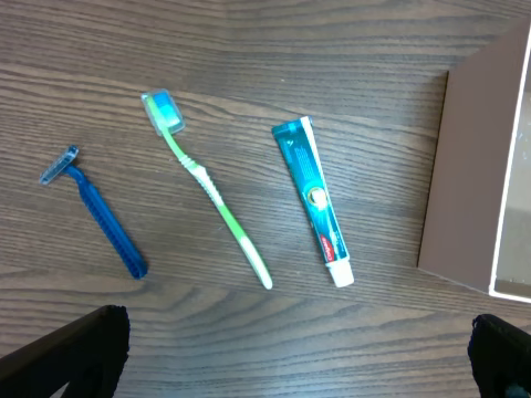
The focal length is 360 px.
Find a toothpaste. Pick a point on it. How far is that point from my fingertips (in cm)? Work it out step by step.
Where the fingertips would meet: pixel (293, 327), depth ≈ 9.5 cm
Toothpaste: pixel (292, 133), depth ≈ 30.5 cm
Ahead = object depth − fingertip depth = 30.5 − 9.5 = 21.0 cm
Right of the fingertips ≈ -0.3 cm
Down from the fingertips ≈ -9.0 cm
Distance = √(ahead² + right² + down²) = √(21.0² + (-0.3)² + (-9.0)²) = 22.8 cm
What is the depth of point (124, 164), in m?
0.295
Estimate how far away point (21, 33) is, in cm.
28.8
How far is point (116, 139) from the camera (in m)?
0.294
